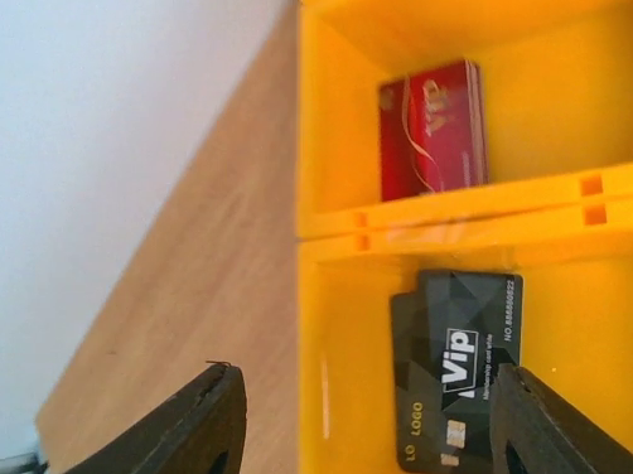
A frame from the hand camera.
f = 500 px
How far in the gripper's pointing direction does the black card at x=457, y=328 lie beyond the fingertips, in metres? 0.120 m
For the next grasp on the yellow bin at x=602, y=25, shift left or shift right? right
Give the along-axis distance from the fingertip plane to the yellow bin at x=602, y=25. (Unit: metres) 0.187 m
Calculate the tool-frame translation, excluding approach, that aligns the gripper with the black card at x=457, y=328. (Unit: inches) right: 1.7 in / down: 3.1 in
